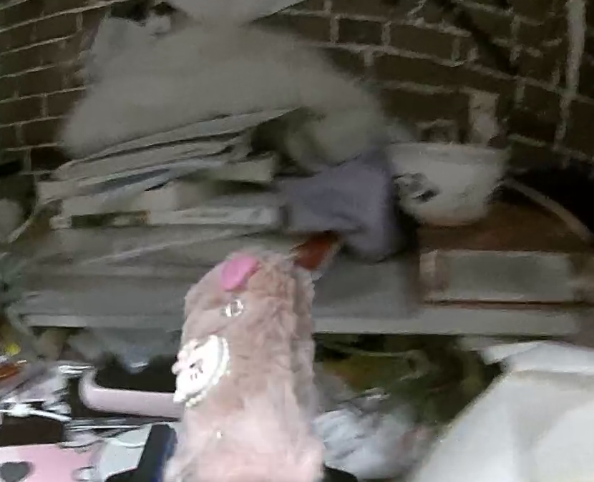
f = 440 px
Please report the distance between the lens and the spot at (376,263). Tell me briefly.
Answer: From where the picture was taken, the spot at (376,263) is about 395 millimetres away.
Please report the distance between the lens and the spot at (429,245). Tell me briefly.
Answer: From where the picture was taken, the spot at (429,245) is about 332 millimetres away.
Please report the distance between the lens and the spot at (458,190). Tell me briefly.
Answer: From where the picture was taken, the spot at (458,190) is about 341 millimetres away.
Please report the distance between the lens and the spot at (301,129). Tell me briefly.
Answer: From where the picture was taken, the spot at (301,129) is about 481 millimetres away.
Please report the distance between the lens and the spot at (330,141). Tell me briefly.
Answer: From where the picture was taken, the spot at (330,141) is about 463 millimetres away.
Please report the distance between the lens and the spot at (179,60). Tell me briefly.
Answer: From where the picture was taken, the spot at (179,60) is about 463 millimetres away.
